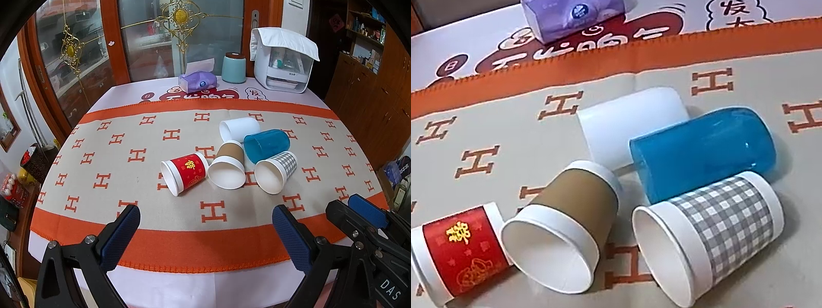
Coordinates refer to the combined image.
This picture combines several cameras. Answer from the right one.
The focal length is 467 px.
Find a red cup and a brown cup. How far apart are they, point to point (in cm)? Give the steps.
Red cup: at (460, 249), depth ≈ 33.6 cm
Brown cup: at (569, 219), depth ≈ 31.6 cm
Difference across the image ≈ 8.6 cm
Depth difference = 33.6 − 31.6 = 2.0 cm
Distance = √(difference across the image² + depth difference²) = √(8.6² + 2.0²) = 8.8 cm
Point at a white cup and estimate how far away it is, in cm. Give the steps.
Pixel: (633, 124)
Opposite edges: (587, 145), (687, 113)
Size in the image = √((687 − 587)² + (145 − 113)²) = 105 px
Real size ≈ 9.0 cm
Distance = focal length × real size ÷ size in the image = 467 × 9.0 ÷ 105 = 40.0 cm
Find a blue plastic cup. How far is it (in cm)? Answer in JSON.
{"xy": [705, 148], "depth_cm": 33.7}
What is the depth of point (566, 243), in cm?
32.7
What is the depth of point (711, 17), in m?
0.589
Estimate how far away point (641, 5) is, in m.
0.671
